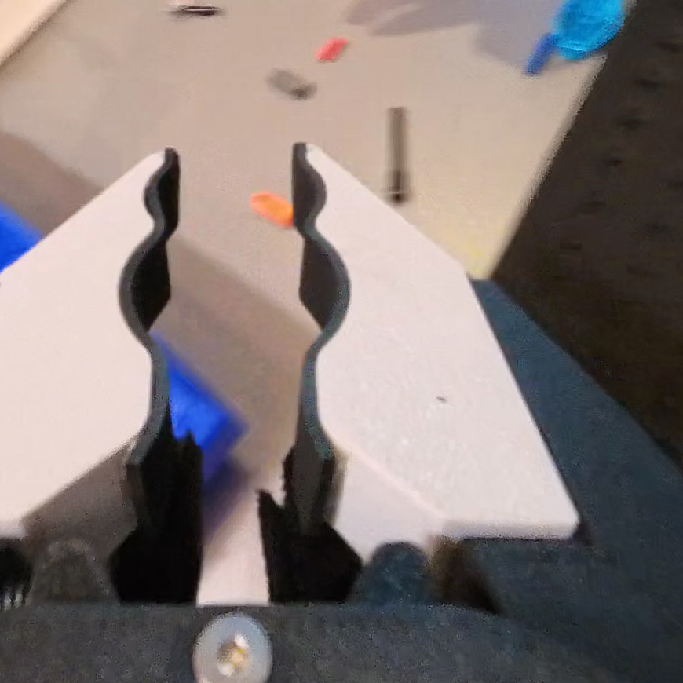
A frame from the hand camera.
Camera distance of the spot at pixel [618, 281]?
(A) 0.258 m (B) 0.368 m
(A)
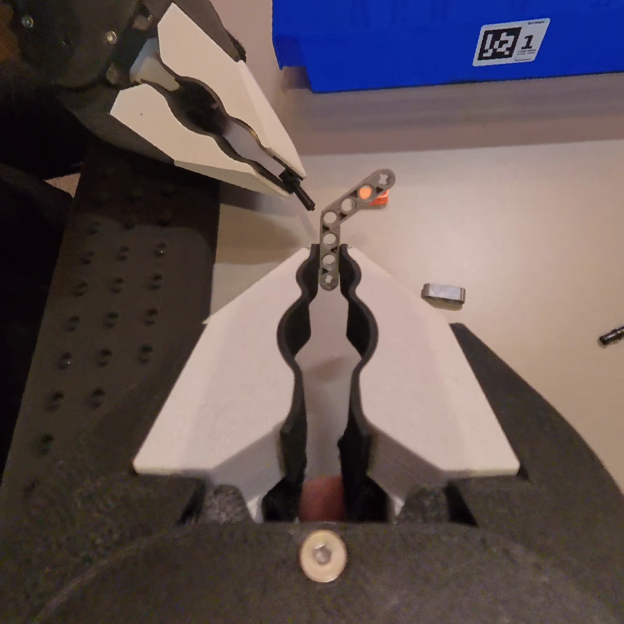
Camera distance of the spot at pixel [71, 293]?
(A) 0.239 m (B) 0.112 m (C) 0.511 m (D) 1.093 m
(A)
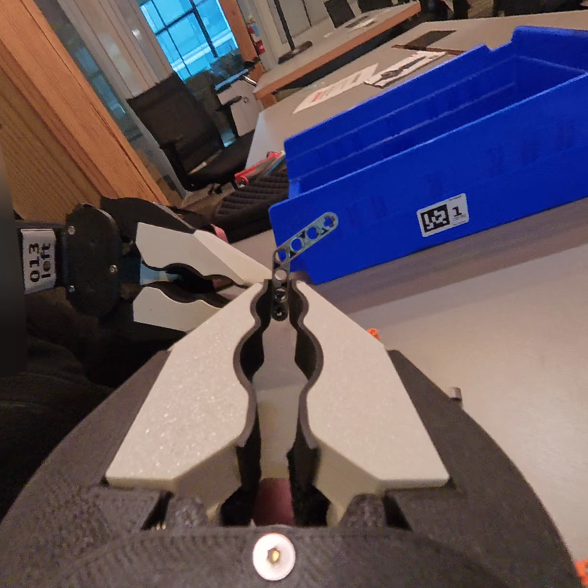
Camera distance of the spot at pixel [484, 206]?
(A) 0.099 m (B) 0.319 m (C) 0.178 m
(B)
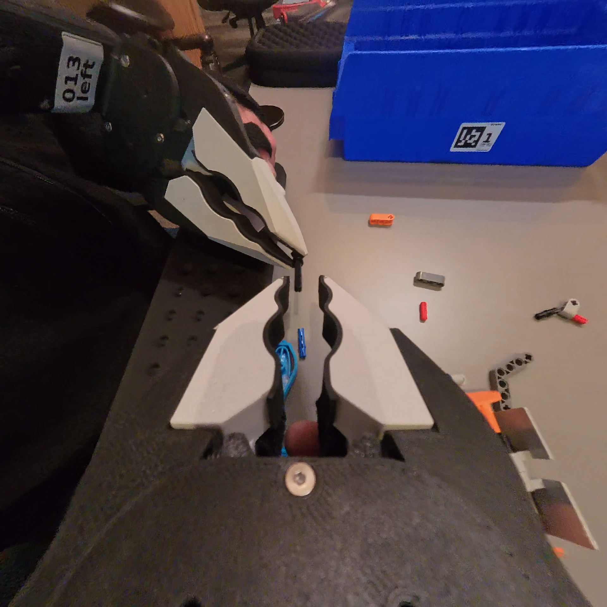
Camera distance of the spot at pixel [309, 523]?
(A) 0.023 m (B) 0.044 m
(B)
